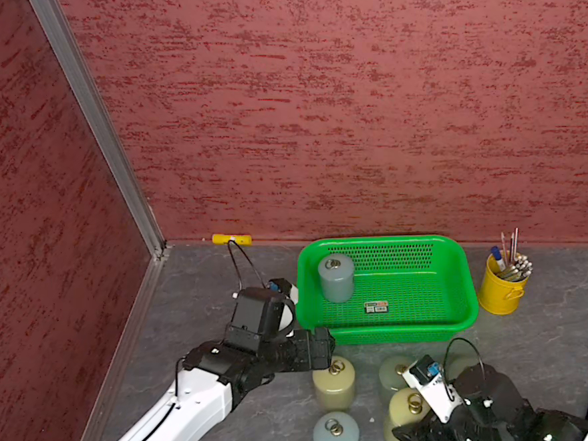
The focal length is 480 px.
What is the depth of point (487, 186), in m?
1.130
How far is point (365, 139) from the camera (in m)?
1.035
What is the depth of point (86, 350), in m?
0.980
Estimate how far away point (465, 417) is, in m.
0.675
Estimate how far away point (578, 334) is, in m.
1.079
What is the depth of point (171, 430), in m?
0.495
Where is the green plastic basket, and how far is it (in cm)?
(409, 289), 114.4 cm
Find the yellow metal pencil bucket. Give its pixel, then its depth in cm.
(500, 295), 104.8 cm
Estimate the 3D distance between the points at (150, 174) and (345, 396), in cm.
67.9
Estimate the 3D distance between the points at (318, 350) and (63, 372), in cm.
50.7
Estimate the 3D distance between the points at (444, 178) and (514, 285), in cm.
29.9
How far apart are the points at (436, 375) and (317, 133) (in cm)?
60.0
